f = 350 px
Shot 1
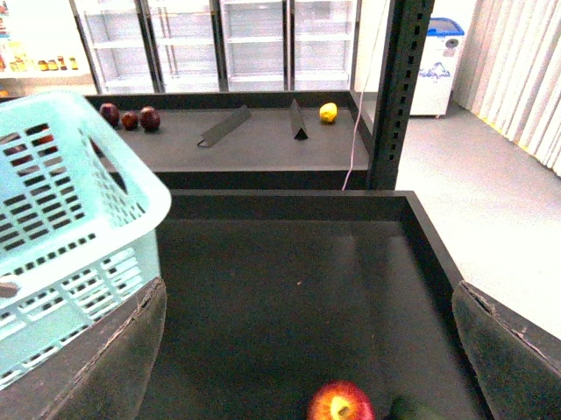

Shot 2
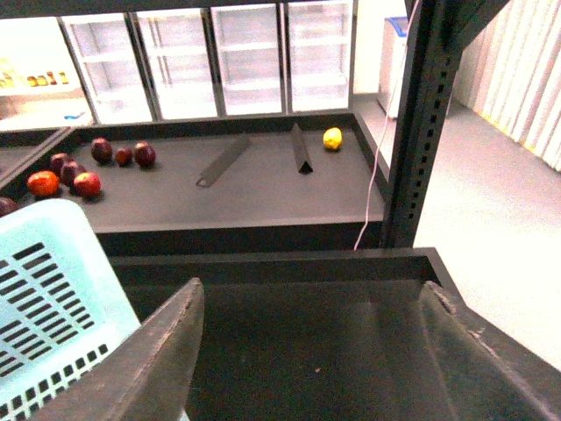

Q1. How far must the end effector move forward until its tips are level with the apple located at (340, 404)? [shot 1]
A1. 161 mm

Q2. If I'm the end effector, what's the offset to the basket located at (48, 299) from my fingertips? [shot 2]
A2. 250 mm left, 187 mm down, 191 mm forward

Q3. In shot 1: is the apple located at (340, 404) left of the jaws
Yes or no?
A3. No

